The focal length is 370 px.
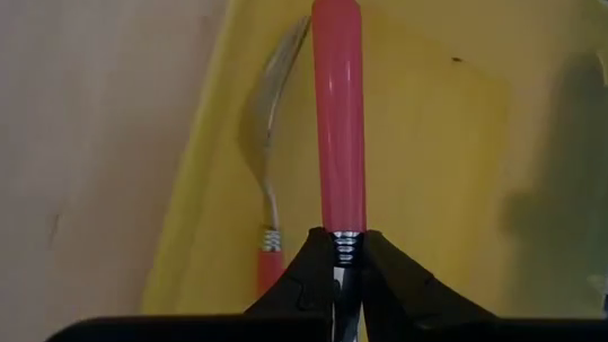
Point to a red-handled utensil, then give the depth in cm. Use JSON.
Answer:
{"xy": [337, 116], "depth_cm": 10.5}

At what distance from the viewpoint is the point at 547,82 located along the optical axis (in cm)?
24.0

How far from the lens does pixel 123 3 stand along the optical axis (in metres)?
0.15

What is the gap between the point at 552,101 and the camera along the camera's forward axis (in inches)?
9.52

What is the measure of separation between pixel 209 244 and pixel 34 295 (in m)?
0.07

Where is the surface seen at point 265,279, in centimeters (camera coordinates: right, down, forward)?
(-1.8, 5.1, 16.9)

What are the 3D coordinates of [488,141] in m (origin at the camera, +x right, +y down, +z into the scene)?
(0.115, -0.018, 0.222)

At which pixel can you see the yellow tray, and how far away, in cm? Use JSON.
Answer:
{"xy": [463, 126], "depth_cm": 21.4}

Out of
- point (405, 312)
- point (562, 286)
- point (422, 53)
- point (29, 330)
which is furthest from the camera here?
point (562, 286)

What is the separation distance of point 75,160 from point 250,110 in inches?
2.88

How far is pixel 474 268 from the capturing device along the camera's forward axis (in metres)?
0.22

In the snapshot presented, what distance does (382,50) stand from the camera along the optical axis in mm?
192

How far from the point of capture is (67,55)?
14.3cm

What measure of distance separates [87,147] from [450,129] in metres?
0.18

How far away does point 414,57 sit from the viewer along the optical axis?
19.9 centimetres

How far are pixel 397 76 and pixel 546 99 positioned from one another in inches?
4.79

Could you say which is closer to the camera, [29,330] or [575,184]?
[29,330]

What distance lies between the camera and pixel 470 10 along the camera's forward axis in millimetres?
214

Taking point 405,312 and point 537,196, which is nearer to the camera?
point 405,312
